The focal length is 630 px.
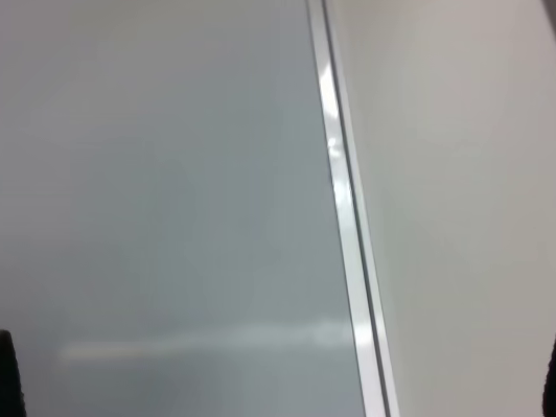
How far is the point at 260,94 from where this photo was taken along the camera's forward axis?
0.42 m

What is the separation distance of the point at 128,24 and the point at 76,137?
9.6 cm

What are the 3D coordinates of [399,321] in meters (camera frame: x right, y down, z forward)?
(0.069, 0.064, 0.362)

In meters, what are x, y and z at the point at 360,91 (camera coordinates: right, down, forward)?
(0.055, -0.079, 0.434)

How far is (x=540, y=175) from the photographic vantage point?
41.2cm

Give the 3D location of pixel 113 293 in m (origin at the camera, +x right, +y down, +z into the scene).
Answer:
(-0.093, 0.048, 0.357)

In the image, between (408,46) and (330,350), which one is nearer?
(330,350)

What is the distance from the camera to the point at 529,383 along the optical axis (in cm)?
34.9

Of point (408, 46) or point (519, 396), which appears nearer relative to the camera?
point (519, 396)

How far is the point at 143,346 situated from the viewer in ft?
1.13

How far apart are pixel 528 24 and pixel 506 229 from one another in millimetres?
172

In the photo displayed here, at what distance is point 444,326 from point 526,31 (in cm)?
23.7

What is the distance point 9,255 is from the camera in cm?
36.2

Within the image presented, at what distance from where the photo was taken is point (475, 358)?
354mm

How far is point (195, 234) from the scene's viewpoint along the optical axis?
37.6 centimetres

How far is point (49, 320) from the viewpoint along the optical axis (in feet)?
1.14

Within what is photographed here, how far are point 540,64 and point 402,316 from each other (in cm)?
21.8

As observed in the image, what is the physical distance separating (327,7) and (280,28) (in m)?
0.04

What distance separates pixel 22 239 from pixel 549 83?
0.36 m

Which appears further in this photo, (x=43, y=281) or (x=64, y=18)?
(x=64, y=18)

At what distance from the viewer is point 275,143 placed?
40.7cm
